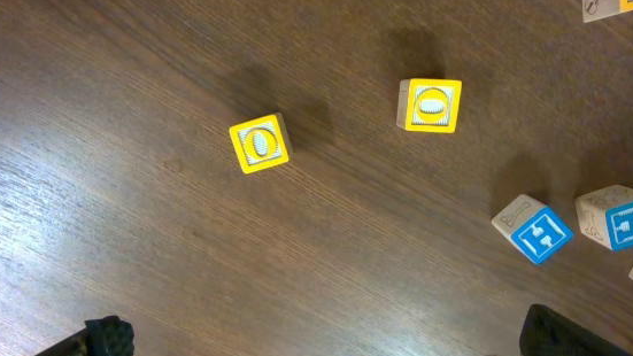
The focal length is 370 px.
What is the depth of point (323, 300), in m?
0.294
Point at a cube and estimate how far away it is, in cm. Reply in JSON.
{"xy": [527, 222], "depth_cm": 23.8}
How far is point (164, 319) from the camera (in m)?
0.304
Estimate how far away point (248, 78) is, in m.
0.249
